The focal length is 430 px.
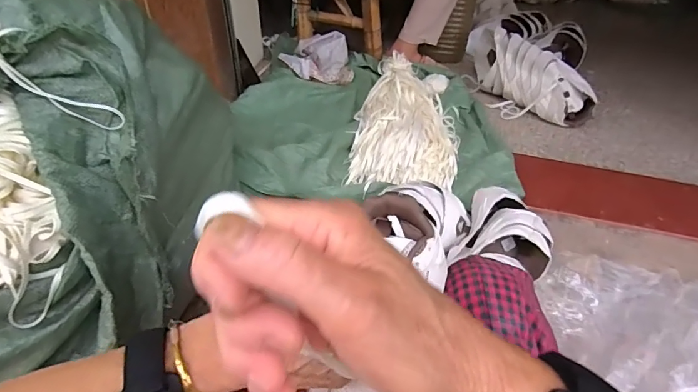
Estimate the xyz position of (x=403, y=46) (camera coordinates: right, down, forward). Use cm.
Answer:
(18.0, -49.2, 139.3)

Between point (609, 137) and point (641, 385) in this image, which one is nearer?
point (641, 385)

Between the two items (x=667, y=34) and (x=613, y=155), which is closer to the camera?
(x=613, y=155)

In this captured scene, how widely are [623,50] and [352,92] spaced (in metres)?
1.116

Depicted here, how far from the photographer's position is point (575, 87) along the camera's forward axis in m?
1.178

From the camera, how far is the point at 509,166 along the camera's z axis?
1.040 metres

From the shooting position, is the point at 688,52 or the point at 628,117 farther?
the point at 688,52

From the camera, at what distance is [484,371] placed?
0.513 feet

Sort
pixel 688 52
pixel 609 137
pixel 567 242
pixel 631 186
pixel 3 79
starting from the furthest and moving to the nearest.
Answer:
pixel 688 52 → pixel 609 137 → pixel 631 186 → pixel 567 242 → pixel 3 79

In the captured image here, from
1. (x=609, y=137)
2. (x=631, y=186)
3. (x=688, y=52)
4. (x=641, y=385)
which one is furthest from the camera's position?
(x=688, y=52)

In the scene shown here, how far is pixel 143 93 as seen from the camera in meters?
0.650

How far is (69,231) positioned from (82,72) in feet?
0.679

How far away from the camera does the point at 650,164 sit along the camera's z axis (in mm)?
1106

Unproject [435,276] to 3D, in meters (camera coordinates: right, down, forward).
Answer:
(0.078, 0.072, 0.384)

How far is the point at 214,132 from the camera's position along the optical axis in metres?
0.814

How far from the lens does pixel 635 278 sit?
0.806 meters

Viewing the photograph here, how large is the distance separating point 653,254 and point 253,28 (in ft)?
4.253

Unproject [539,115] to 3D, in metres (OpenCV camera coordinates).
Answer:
(0.564, -0.239, 1.238)

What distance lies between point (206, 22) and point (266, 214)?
1103mm

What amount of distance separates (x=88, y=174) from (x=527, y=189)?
2.902 feet

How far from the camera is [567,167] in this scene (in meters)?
1.104

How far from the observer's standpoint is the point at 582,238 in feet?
3.064

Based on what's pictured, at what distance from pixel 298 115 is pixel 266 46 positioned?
1.454 ft
